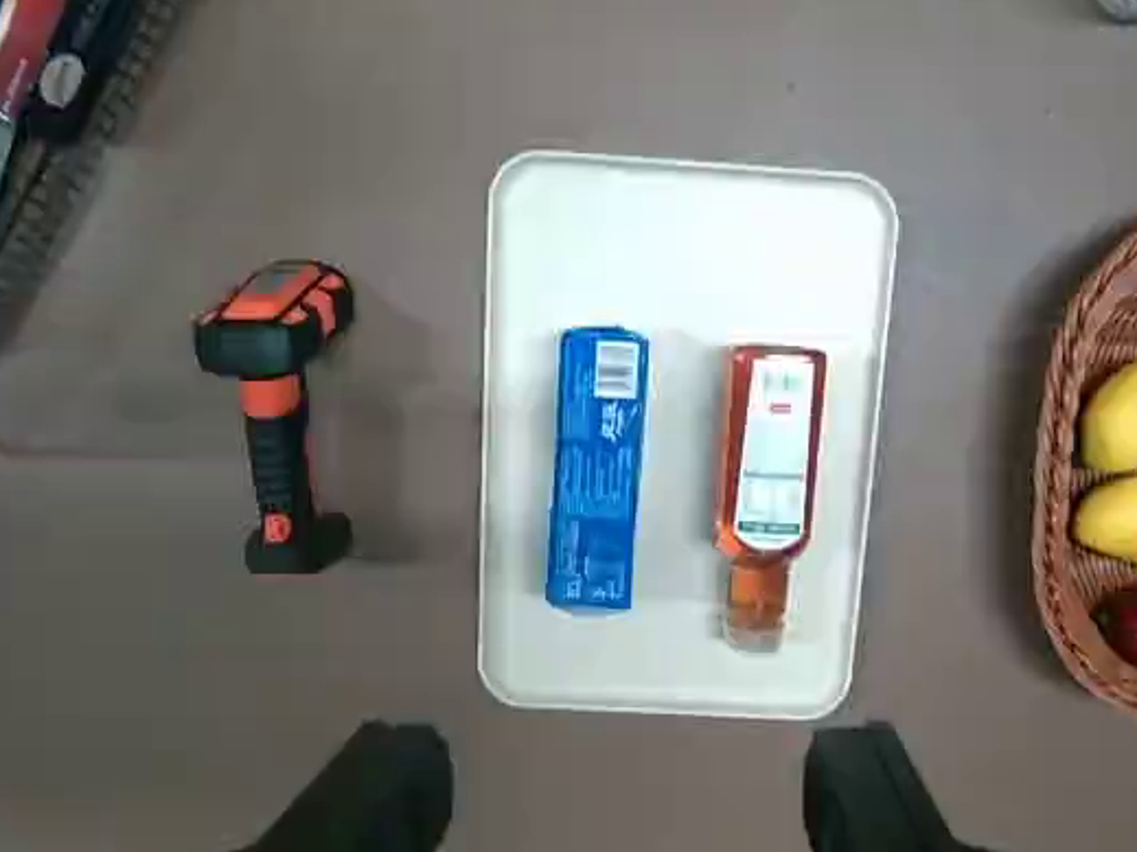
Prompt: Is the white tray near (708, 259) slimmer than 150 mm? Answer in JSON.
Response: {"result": false}

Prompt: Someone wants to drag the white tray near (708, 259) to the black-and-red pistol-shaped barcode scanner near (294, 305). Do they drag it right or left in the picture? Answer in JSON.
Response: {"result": "left"}

